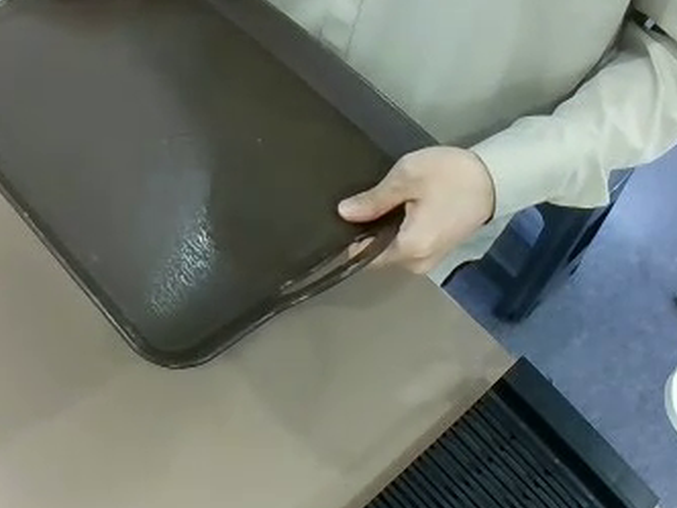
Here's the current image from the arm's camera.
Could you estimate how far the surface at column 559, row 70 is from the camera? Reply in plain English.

The surface at column 559, row 70 sits 59.8 cm from the camera.

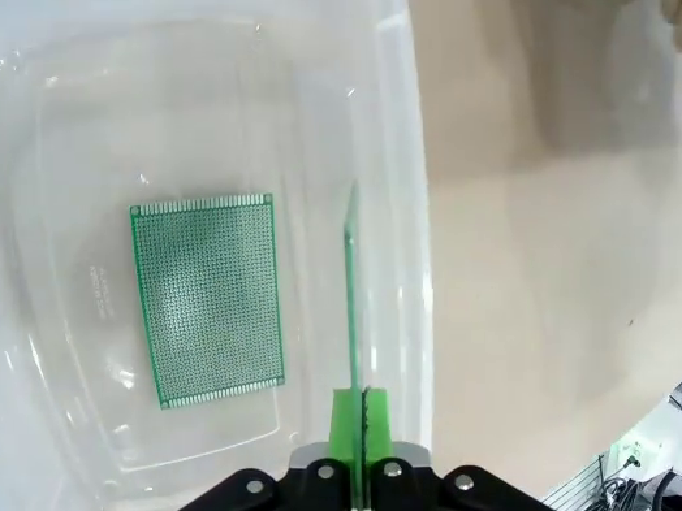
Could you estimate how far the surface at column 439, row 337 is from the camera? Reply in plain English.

The surface at column 439, row 337 sits 34.0 cm from the camera.

